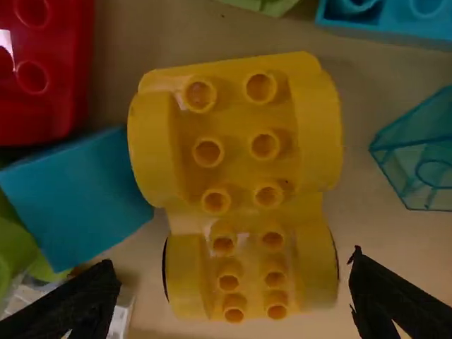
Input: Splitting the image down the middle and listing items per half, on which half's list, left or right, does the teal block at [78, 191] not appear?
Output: Right
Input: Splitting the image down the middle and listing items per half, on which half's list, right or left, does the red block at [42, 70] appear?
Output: Left
